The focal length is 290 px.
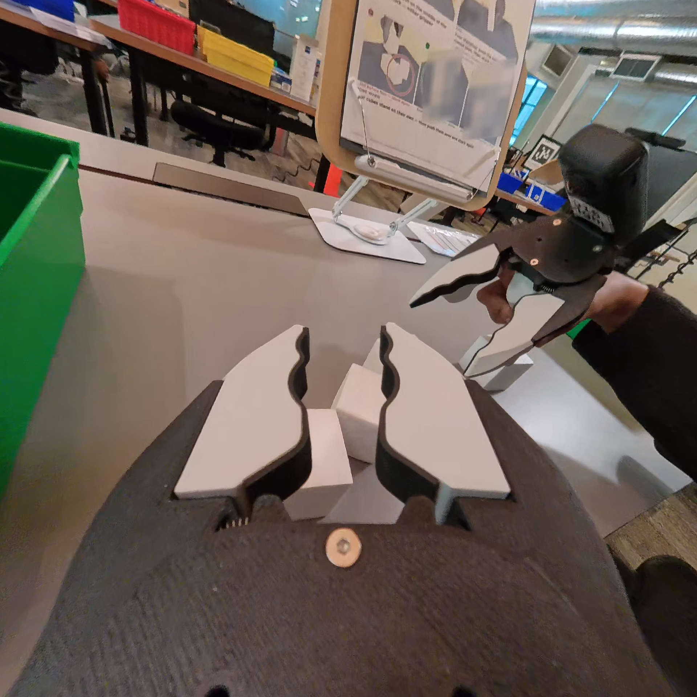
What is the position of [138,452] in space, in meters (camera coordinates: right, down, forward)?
(-0.129, 0.064, 0.180)

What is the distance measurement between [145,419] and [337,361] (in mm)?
166

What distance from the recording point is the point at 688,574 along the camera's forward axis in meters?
0.25

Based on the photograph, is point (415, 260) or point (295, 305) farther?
point (415, 260)

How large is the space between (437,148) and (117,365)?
494 millimetres

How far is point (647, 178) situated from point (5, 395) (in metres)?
0.37

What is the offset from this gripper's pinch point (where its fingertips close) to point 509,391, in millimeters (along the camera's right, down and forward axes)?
(202, 64, 222)

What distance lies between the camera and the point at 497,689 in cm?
3.7

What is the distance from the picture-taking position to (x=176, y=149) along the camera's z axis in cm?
260.2

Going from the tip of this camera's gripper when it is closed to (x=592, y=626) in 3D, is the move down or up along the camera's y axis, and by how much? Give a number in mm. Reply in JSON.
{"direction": "down", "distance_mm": 52}

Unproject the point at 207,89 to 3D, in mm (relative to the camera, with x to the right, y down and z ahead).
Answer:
(-678, -1247, 1408)

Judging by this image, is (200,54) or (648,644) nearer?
(648,644)

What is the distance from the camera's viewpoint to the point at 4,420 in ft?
0.46

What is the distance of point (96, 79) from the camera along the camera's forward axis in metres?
1.37

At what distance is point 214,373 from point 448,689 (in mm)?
238

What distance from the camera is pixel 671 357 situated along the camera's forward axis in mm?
258

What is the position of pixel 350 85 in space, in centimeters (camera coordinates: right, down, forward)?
(0.3, -33.3, 37.0)

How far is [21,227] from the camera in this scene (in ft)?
0.47

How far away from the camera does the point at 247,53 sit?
1.30m

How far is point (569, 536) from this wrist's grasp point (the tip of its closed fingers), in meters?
0.11

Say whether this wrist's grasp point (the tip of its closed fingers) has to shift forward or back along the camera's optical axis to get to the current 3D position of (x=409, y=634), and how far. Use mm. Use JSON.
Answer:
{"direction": "back", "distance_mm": 103}

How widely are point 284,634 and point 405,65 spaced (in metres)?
0.55

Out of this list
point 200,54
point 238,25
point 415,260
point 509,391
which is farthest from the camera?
point 238,25

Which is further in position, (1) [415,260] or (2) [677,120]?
(2) [677,120]

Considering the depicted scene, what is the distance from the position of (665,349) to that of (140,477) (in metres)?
0.38

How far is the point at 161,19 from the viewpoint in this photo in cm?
116.8

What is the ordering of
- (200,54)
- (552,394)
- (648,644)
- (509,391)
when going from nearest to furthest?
(648,644) → (509,391) → (552,394) → (200,54)
